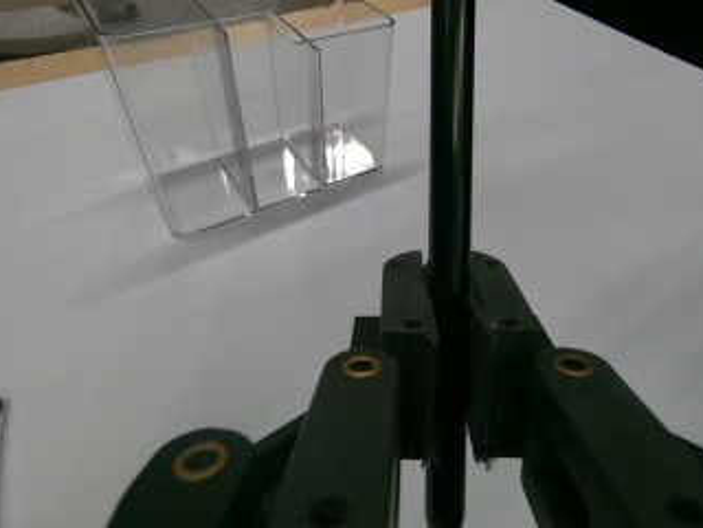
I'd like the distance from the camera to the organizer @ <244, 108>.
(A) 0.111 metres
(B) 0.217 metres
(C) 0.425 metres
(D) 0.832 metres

(B)

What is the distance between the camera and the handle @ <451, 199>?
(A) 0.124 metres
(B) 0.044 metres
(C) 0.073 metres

(C)

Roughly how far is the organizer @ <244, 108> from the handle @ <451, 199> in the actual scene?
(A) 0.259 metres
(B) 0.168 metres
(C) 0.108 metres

(B)

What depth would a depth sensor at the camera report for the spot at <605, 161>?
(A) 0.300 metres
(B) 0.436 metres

(A)

